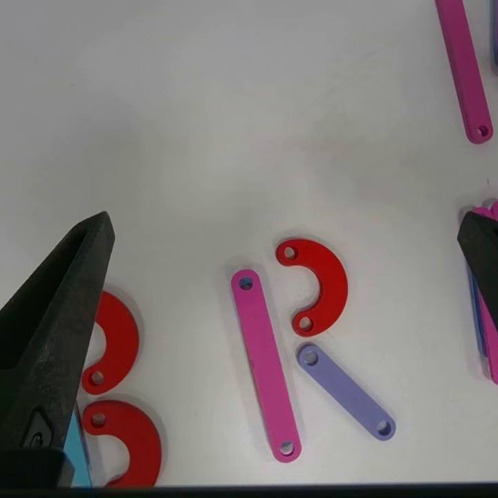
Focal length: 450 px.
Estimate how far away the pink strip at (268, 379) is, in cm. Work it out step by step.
True span ≈ 13.2 cm
Opposite edges: (242, 270), (289, 461)
Span in the image = √((289 - 242)² + (461 - 270)²) = 197 px
Distance from the camera = focal length × true span / span in the image = 450 × 13.2 / 197 = 30.2 cm
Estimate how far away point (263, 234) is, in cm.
31.8
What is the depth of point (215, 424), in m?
0.302
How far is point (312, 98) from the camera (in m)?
0.333
